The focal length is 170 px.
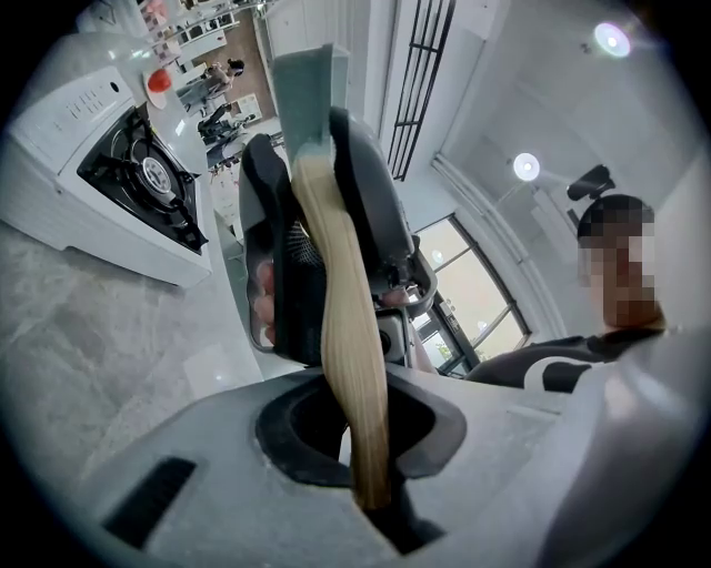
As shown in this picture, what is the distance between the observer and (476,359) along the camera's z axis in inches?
102.99

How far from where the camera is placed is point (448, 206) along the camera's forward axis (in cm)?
349.3

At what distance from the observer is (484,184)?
9.792 ft

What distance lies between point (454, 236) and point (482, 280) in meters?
1.190

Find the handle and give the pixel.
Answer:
(350, 333)

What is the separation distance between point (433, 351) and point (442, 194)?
3.577m

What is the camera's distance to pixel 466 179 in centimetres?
310.6

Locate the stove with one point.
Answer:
(134, 165)

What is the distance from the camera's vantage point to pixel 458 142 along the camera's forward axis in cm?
281.4

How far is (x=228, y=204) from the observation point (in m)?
2.647

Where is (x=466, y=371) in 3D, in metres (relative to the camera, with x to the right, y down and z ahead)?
(2.110, 1.733, 2.657)

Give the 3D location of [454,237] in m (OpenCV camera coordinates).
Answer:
(2.296, -1.012, 3.508)

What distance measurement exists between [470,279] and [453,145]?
3168 mm

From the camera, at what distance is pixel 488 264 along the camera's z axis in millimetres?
3351

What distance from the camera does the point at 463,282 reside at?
3.245 m

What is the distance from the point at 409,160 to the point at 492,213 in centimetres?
215.7
